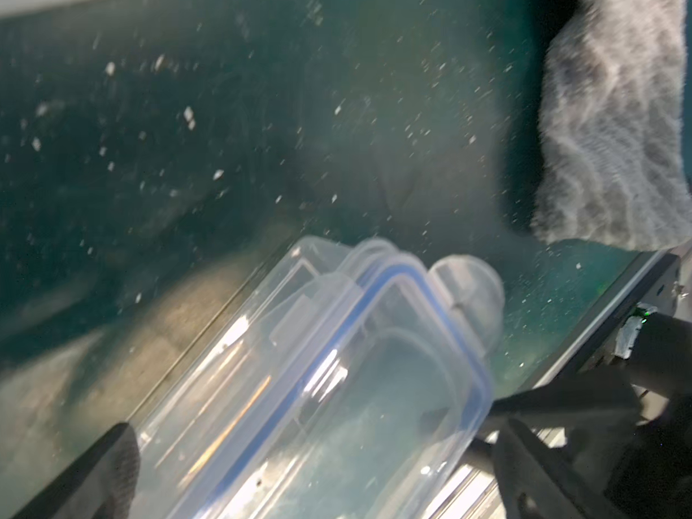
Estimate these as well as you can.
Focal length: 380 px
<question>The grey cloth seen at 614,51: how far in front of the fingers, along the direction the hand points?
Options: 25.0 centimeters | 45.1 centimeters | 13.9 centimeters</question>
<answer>13.9 centimeters</answer>
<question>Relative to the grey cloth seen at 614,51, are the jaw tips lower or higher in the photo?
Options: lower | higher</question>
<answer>lower</answer>
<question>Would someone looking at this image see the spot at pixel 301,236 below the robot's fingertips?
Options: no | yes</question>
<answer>no</answer>
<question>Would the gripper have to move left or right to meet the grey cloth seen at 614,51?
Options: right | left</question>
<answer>right</answer>
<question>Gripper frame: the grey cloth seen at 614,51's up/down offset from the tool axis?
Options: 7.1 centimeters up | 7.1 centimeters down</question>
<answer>7.1 centimeters up</answer>
